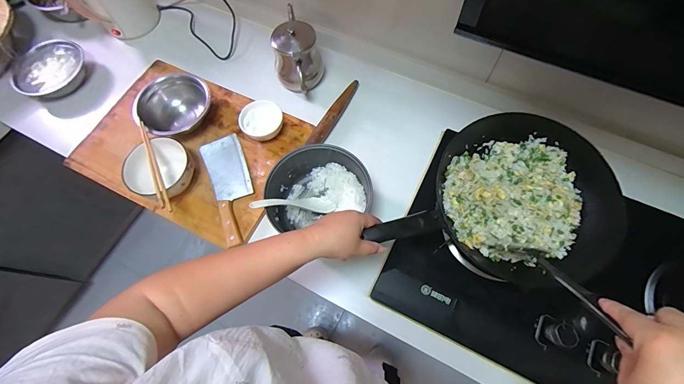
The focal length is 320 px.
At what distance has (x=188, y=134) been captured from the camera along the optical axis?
0.771 m

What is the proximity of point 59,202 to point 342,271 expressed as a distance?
3.650 feet

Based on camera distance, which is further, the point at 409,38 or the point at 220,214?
the point at 409,38

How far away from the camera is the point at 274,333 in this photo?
14.92 inches

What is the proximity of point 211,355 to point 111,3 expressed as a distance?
3.247ft

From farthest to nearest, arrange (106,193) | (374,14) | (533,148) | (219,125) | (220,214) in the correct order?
(106,193) → (374,14) → (219,125) → (220,214) → (533,148)

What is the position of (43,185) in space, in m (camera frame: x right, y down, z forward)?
(-0.971, -0.022, 1.051)

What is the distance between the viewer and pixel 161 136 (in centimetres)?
71.1

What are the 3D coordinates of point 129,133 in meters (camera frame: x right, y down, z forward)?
(-0.540, -0.149, 0.822)

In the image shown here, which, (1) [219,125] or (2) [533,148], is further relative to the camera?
(1) [219,125]

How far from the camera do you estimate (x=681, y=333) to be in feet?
0.831

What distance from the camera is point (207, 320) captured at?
378mm

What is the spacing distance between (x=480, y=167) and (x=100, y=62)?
1.015 m

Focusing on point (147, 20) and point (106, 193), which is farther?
point (106, 193)

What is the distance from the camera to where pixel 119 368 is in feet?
0.882

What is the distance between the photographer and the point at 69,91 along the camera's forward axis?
0.868 meters

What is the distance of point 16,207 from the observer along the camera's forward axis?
102.1 cm

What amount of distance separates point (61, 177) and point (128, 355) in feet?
3.675

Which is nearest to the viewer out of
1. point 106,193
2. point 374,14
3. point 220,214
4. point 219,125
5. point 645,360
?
point 645,360

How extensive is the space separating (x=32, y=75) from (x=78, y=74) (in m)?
0.117

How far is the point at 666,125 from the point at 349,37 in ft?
2.455

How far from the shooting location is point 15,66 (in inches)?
34.71

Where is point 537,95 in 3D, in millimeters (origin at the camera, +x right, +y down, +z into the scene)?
(464, -228, 765)
